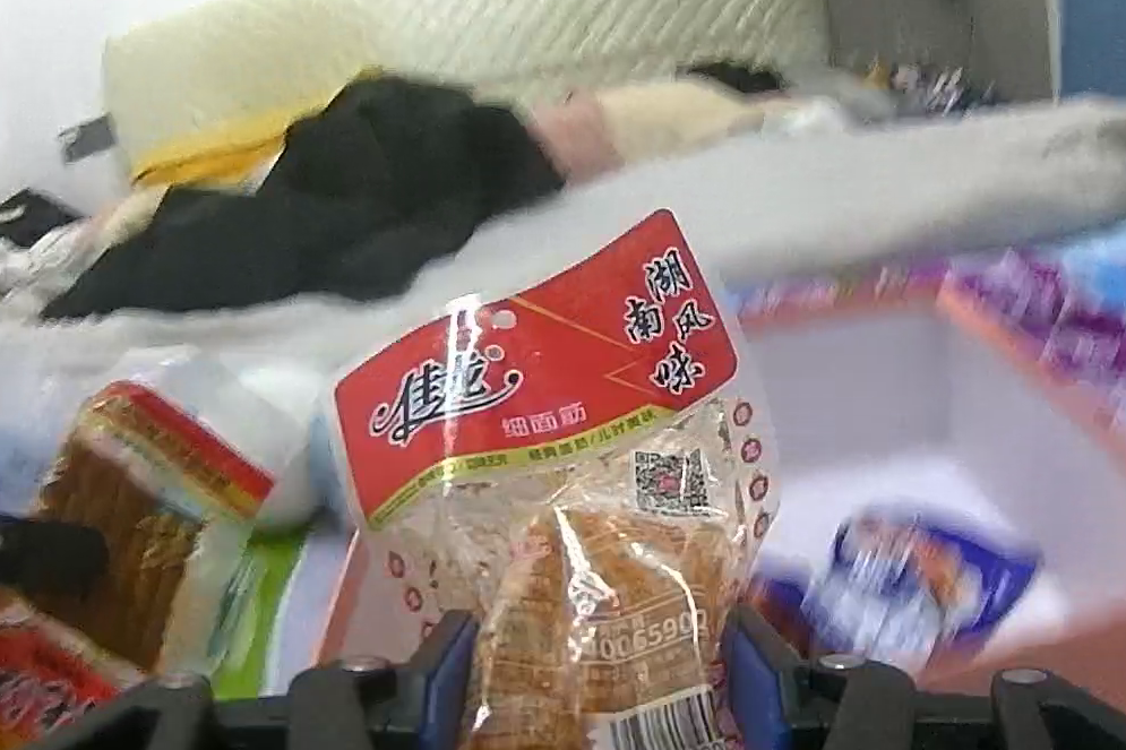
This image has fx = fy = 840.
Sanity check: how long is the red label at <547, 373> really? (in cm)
around 8.6 centimeters

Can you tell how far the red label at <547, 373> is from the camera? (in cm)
around 17.4 centimeters

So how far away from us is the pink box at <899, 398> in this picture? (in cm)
around 51.2 centimeters

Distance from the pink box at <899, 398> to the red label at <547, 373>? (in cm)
around 39.5 centimeters

